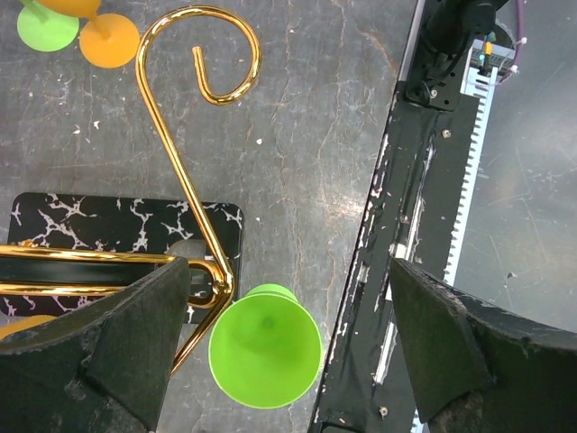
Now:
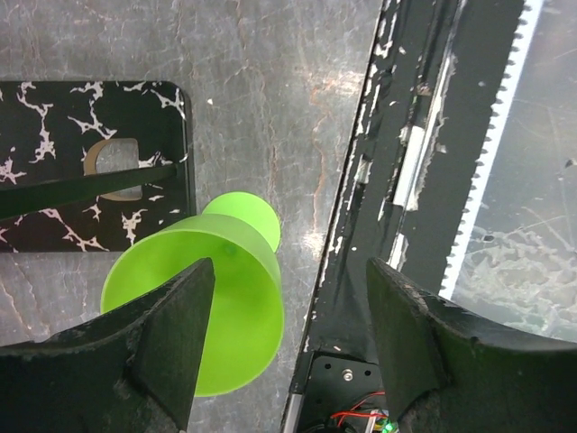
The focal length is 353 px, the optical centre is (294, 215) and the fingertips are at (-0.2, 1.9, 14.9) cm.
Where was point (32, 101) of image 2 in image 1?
[139, 211]
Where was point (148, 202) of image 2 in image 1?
[207, 286]
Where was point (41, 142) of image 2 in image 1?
[139, 239]
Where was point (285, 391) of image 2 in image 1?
out of view
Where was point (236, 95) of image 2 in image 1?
[276, 216]
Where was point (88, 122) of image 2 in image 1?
[174, 227]
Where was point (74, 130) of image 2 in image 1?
[163, 232]
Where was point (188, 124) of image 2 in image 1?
[242, 233]
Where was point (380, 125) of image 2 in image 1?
[374, 242]
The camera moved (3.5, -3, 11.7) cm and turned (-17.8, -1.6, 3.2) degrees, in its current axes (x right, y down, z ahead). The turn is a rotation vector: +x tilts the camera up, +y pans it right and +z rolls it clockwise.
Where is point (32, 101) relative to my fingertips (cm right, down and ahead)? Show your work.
Match in image 1: (139, 211)
Lens distortion: small
Corrected for the turn = (139, 211) rotated by (17.8, 1.6, -3.2) degrees = (140, 107)
Shift in x = 140 - 32 = 108 px
Pixels from centre = 140 - 294 = -154 px
Depth = (focal length * move right - pixels from centre * move ahead) / shift = (353 * 3.5 - (-154) * 11.7) / 108 = (1235.5 - (-1801.8)) / 108 = 3037.3 / 108 = 28.1 cm
Right of the camera ≈ -21.1 cm
Down from the camera ≈ -9.2 cm
From the fingertips = (right, down, depth) - fingertips = (-21.1, -9.2, 28.1) - (-0.2, 1.9, 14.9) = (-20.9, -11.1, 13.2) cm
Between the fingers? no
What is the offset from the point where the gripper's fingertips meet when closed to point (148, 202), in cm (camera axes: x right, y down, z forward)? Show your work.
Match in image 1: (207, 286)
Lens distortion: small
Corrected for the turn = (207, 286) rotated by (17.8, 1.6, -3.2) degrees = (220, 180)
Shift in x = 220 - 148 = 72 px
Pixels from centre = 220 - 294 = -74 px
Depth = (focal length * move right - pixels from centre * move ahead) / shift = (353 * 3.5 - (-74) * 11.7) / 72 = (1235.5 - (-865.8)) / 72 = 2101.3 / 72 = 29.2 cm
Right of the camera = (x - centre x) * depth / focal length = (148 - 294) * 29.2 / 353 = -12.1 cm
Down from the camera = (y - centre y) * depth / focal length = (202 - 215) * 29.2 / 353 = -1.1 cm
From the fingertips = (right, down, depth) - fingertips = (-12.1, -1.1, 29.2) - (-0.2, 1.9, 14.9) = (-11.9, -3.0, 14.3) cm
Between the fingers? no
